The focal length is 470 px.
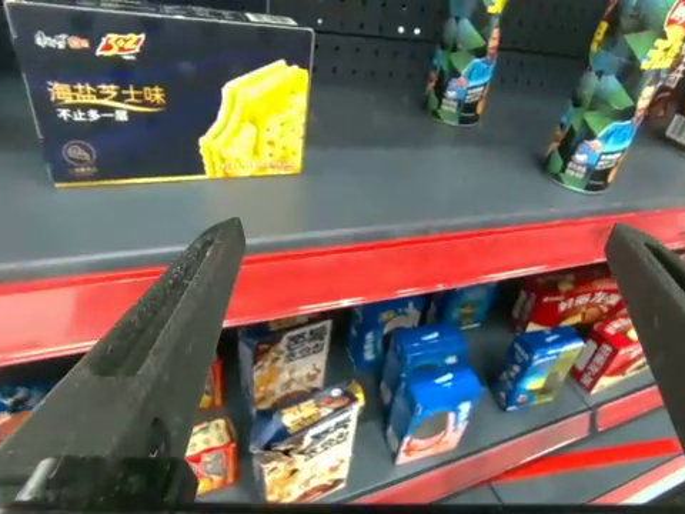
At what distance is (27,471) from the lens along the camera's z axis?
0.07m

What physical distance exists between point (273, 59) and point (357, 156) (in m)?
0.11

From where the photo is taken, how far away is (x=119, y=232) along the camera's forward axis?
25.9 cm

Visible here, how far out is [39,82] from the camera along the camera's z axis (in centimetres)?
25.8

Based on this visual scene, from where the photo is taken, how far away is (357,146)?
39.6 cm

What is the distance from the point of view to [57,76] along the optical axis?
259 millimetres

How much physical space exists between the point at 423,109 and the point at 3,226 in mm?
400

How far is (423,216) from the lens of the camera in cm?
30.7

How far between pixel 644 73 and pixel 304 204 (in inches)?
11.46

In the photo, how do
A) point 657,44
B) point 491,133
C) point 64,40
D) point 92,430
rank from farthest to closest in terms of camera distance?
point 491,133
point 657,44
point 64,40
point 92,430

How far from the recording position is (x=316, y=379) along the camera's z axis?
0.65 meters

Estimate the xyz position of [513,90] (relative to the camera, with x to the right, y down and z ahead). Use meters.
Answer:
(0.234, -0.229, 0.620)

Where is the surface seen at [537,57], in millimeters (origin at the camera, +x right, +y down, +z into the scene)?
(262, -268, 604)

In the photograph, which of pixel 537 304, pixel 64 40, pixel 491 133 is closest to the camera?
pixel 64 40

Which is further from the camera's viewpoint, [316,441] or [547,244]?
[316,441]

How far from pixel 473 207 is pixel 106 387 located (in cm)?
28.8

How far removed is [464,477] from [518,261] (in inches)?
17.11

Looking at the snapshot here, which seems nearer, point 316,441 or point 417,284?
point 417,284

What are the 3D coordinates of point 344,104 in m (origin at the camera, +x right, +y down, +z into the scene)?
(0.003, -0.156, 0.481)

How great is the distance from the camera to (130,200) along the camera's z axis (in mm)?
286

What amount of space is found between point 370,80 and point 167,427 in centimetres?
53.1

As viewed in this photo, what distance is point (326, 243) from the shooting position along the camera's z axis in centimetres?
27.4

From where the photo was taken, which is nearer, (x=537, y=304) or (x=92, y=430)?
(x=92, y=430)
